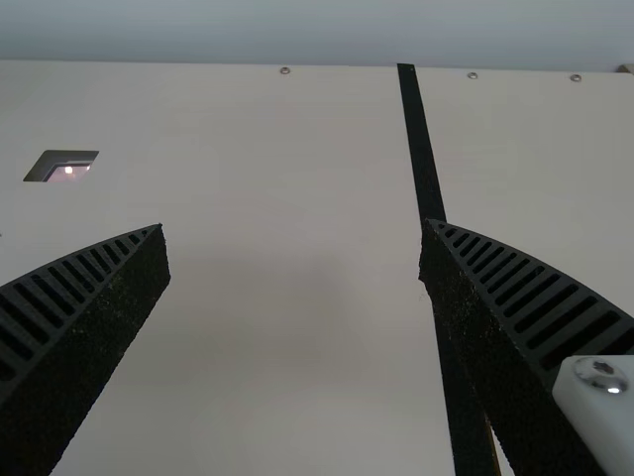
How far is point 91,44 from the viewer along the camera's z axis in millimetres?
582

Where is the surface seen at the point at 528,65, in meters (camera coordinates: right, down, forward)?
(0.315, -0.257, 0.577)

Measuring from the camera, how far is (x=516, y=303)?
8.1 centimetres

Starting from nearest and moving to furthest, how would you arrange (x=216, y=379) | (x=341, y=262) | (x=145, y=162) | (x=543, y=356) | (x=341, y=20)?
(x=543, y=356), (x=216, y=379), (x=341, y=262), (x=145, y=162), (x=341, y=20)

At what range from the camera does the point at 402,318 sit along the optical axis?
29.9 cm

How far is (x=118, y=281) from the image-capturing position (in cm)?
9.4

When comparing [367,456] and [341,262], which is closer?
[367,456]

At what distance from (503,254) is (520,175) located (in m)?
0.357

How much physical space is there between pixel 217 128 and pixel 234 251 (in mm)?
184

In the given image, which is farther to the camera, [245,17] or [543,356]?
[245,17]

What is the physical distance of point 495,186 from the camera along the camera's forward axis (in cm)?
39.1

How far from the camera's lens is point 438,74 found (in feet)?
1.725

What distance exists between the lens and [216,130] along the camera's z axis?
450mm

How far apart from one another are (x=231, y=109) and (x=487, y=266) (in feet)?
1.447

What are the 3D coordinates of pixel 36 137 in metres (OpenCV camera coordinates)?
(-0.325, -0.116, 0.444)

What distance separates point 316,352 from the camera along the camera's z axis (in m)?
0.283

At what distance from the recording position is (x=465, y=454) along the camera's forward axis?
0.786 ft

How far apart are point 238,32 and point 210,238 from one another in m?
0.369

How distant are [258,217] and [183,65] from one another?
0.318 metres

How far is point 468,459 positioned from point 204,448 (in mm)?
164

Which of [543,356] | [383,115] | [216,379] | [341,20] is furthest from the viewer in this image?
[341,20]

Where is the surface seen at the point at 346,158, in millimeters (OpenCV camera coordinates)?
(30, -85, 418)

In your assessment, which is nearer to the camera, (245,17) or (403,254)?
(403,254)
